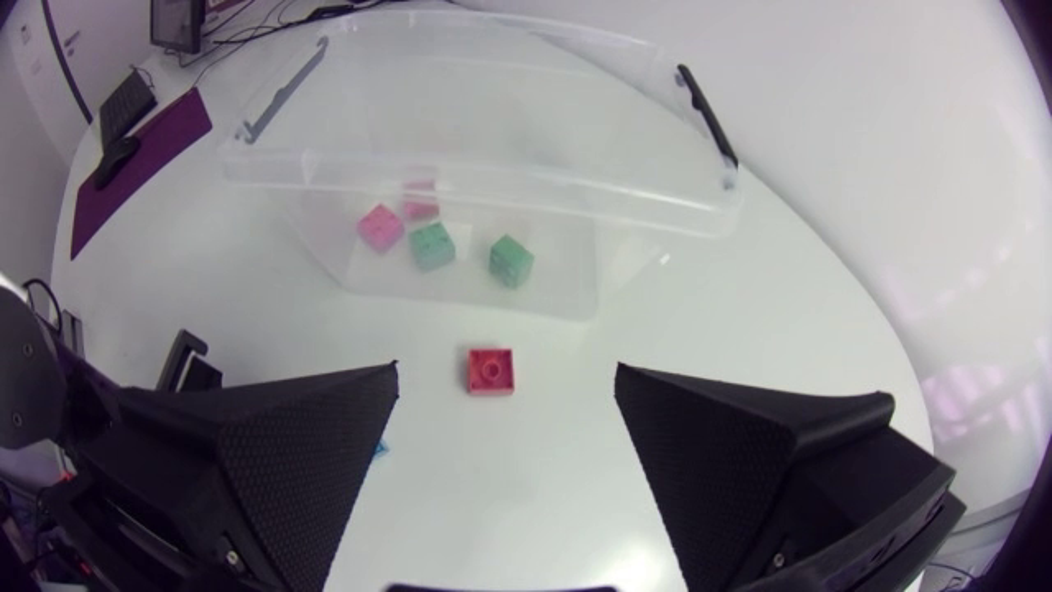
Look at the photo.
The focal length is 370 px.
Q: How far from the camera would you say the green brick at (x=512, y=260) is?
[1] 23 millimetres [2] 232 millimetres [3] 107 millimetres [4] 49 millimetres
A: 2
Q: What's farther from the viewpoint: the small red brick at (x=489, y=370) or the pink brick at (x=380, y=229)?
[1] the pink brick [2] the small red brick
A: 2
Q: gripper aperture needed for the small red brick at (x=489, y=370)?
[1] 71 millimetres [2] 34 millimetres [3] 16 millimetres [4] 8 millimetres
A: 2
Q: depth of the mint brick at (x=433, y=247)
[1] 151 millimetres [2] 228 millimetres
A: 2
